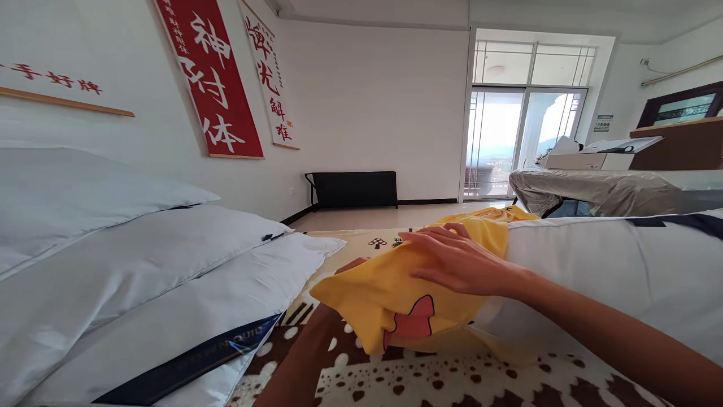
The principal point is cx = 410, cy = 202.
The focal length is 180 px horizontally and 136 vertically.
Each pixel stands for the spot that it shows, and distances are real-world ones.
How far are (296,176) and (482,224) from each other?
232.0 centimetres

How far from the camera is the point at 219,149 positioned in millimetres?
1206

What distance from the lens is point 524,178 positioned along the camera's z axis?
1504 millimetres

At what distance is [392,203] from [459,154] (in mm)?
1345

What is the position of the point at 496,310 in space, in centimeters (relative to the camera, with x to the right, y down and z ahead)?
(13.1, 21.8, 27.5)

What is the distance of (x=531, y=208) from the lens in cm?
183.2

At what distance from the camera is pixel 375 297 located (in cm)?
21.9

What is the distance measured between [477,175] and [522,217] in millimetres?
2434

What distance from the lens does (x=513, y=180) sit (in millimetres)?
1679

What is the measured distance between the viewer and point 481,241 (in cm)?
29.5

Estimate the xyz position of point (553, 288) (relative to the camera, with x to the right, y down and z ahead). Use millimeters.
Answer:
(152, 121, 192)

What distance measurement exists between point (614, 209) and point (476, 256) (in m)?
1.25

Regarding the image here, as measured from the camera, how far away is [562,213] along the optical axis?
6.578ft

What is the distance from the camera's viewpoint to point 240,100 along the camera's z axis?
132.9 centimetres

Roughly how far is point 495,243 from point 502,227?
0.156 feet

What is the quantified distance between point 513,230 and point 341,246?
0.76m

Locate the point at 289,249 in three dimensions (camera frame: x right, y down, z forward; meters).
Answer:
(-0.421, 0.221, 0.633)

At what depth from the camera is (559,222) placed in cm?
32.2
